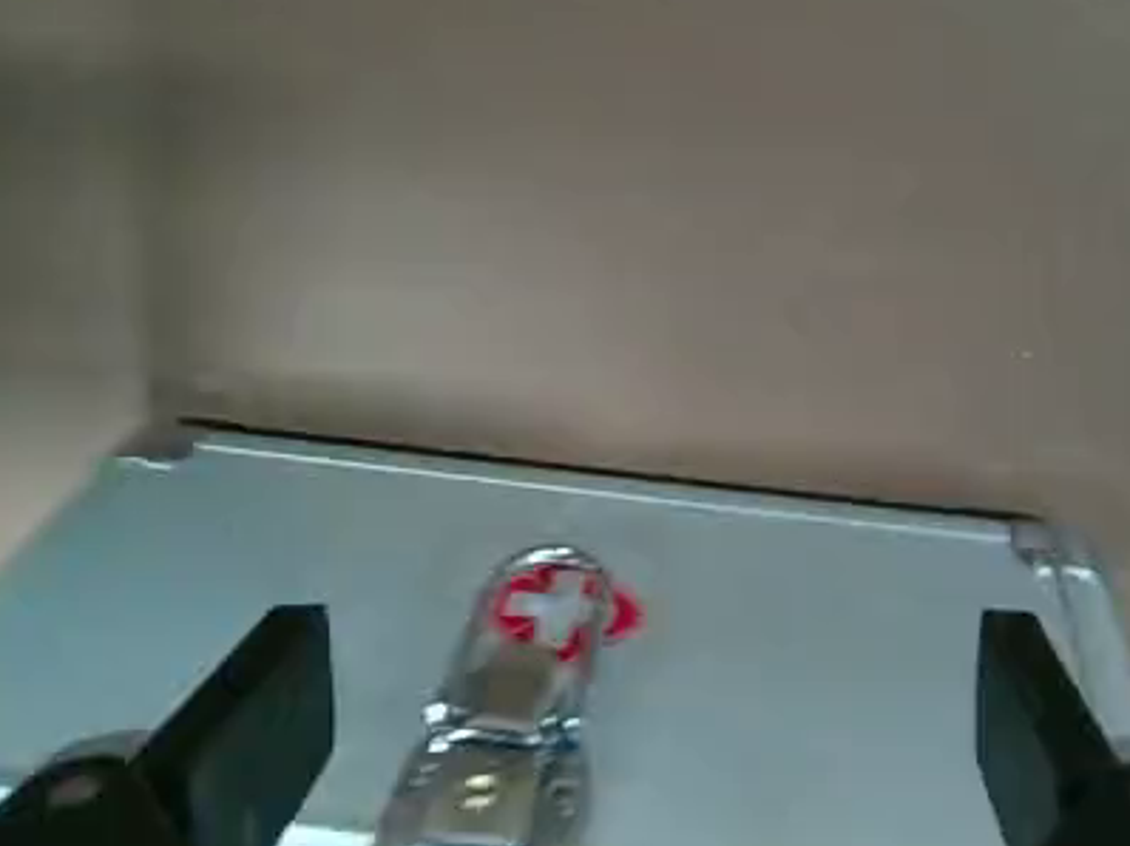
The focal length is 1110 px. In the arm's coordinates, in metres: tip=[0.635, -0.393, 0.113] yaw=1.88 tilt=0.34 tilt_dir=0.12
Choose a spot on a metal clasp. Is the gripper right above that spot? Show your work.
Metal clasp: at (478, 836)
Where the gripper would land: (723, 273)
Error right in the image ≈ -0.031 m
Error up in the image ≈ -0.046 m
Image right, in the arm's axes = (cos(yaw), sin(yaw)) = (cos(1.88), sin(1.88)) = (-0.304, 0.953)
Image up, in the arm's axes = (-sin(yaw), cos(yaw)) = (-0.953, -0.304)
Move = error right * image right + error up * image up = -0.031 * (-0.304, 0.953) + (-0.046) * (-0.953, -0.304) = (0.053, -0.016) m
Target = tip + move = (0.635, -0.393) + (0.053, -0.016) = (0.688, -0.409) m
Distance to move = sqrt(0.053^2 + (-0.016)^2) = 0.055 m
Lined up (within 0.02 m)? 0.055 >= 0.02, so no
